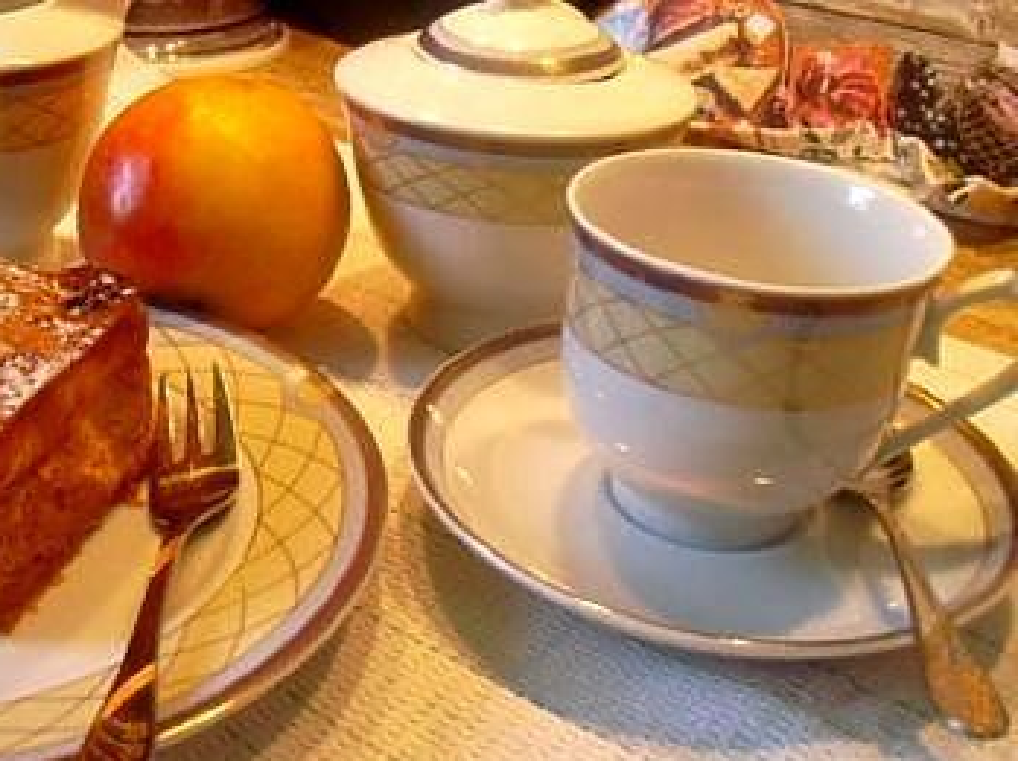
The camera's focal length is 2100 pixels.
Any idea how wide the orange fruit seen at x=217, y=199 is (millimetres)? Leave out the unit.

76

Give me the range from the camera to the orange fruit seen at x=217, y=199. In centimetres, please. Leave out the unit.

58.7

